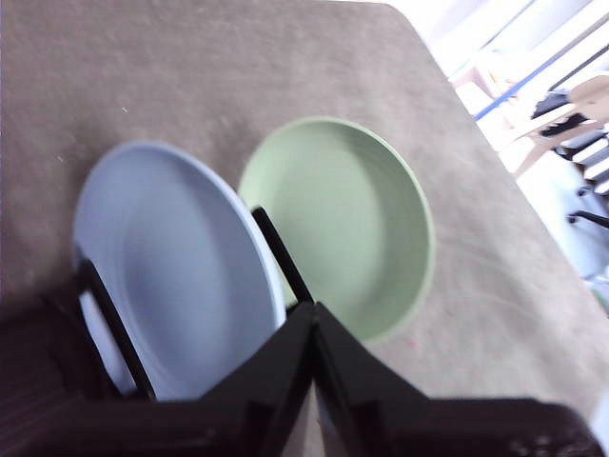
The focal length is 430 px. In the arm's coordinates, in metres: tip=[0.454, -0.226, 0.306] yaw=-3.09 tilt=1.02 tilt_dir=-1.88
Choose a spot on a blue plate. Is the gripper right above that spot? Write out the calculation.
Blue plate: pixel (172, 267)
Going straight down, the gripper lands at: (129, 444)
Error right in the image ≈ -0.013 m (measured parallel to the ground, though from here the point appears right of the landing spot)
Error up in the image ≈ 0.099 m
Image right, in the arm's axes = (cos(yaw), sin(yaw)) = (cos(-3.09), sin(-3.09)) = (-0.999, -0.052)
Image up, in the arm's axes = (-sin(yaw), cos(yaw)) = (0.052, -0.999)
Move = error right * image right + error up * image up = -0.013 * (-0.999, -0.052) + 0.099 * (0.052, -0.999) = (0.018, -0.098) m
New position = tip + move = (0.454, -0.226) + (0.018, -0.098) = (0.472, -0.324) m
Distance to move = sqrt(0.018^2 + (-0.098)^2) = 0.100 m
Lined up (within 0.02 m)? 0.100 >= 0.02, so no
